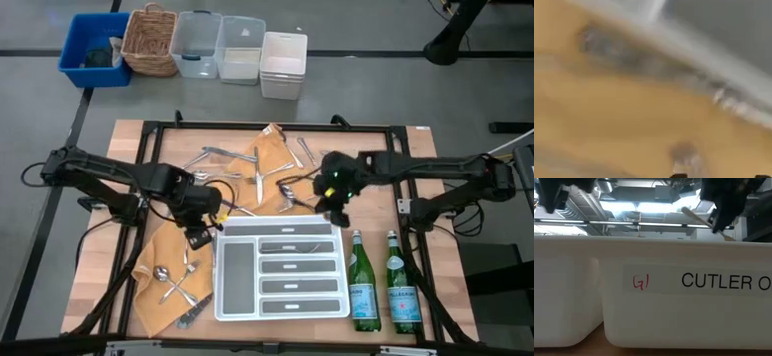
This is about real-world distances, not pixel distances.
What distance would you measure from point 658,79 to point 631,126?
0.040m

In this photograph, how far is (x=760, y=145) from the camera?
27.7cm

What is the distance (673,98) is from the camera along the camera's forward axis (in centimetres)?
25.8

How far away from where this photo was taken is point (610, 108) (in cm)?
25.2

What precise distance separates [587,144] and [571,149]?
1.2cm

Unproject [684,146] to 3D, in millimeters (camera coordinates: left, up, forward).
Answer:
(-25, -44, 266)

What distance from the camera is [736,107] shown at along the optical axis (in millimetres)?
270

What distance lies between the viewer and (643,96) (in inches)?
9.99

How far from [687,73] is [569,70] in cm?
8.2

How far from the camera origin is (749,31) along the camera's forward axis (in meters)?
0.264

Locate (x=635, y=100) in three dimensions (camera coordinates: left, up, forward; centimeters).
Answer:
(1.2, -0.9, 25.3)

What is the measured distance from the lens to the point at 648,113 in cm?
25.7

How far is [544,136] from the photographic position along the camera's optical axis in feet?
0.816

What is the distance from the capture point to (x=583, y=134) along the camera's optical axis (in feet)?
0.829

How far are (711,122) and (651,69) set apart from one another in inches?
2.47

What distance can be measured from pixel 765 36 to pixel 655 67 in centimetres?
8.8

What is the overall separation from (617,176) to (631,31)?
108mm

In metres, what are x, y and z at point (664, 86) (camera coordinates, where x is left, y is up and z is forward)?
(-0.008, 0.001, 0.255)
